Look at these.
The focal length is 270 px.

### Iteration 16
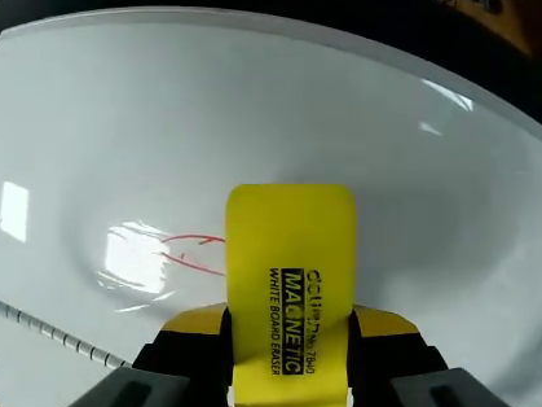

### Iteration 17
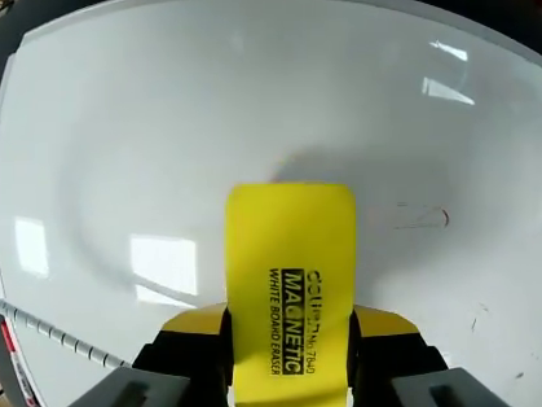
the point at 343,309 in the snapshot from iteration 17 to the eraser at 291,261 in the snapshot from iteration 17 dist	0.029 m.
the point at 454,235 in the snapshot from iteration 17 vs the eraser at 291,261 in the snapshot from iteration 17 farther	The point at 454,235 in the snapshot from iteration 17.
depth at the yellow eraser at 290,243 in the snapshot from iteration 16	0.103 m.
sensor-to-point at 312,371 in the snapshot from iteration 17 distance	0.097 m.
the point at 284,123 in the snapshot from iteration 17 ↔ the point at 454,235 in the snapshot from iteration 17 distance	0.131 m.
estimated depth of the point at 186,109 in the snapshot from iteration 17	0.153 m.
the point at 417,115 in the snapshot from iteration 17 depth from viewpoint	0.147 m.
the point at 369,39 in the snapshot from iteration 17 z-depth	0.145 m.
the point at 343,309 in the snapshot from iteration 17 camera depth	0.099 m.
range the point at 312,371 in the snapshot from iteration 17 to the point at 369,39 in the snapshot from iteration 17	0.187 m.
